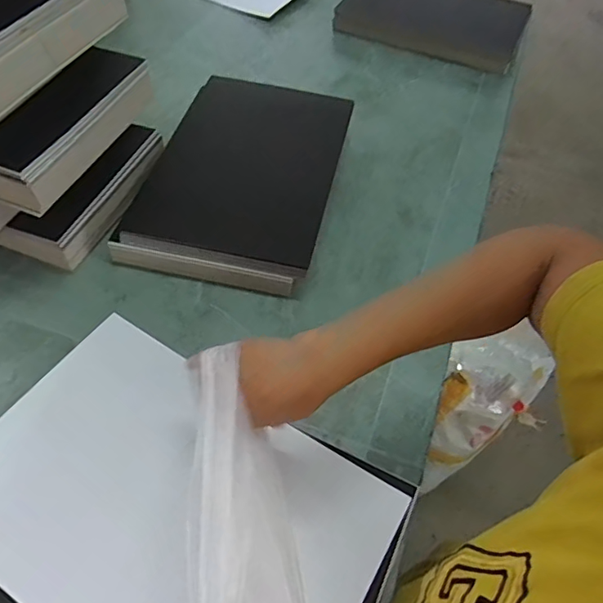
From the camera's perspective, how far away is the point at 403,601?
1.522 ft

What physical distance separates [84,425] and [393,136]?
26.54 inches

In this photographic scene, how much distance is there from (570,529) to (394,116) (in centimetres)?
78.8

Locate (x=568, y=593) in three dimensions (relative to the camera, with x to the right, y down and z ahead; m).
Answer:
(0.124, 0.136, 0.235)

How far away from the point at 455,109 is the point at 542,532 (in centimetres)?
82.4

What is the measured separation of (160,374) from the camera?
53.8 cm

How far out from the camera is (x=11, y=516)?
45.9cm

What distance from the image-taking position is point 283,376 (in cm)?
36.6

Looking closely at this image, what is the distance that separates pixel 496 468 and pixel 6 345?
1.213m

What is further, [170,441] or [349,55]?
[349,55]

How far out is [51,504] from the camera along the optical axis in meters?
0.472

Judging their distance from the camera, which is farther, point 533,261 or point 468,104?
point 468,104

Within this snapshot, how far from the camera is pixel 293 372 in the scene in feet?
1.199

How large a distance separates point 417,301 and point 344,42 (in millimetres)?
885

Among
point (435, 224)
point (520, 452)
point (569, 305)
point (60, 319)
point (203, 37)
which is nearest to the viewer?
point (569, 305)

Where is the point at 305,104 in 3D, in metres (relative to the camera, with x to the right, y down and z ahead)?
(0.006, -0.338, 0.863)

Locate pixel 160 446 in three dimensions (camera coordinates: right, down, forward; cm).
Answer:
(-14.0, 14.4, 50.0)

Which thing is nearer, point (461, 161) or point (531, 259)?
point (531, 259)

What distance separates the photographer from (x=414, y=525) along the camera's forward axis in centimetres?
135.3

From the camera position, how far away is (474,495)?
135.9cm

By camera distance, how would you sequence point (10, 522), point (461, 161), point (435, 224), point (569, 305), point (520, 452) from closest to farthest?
point (569, 305)
point (10, 522)
point (435, 224)
point (461, 161)
point (520, 452)

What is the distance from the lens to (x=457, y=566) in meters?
0.295

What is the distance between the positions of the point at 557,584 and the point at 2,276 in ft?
2.326
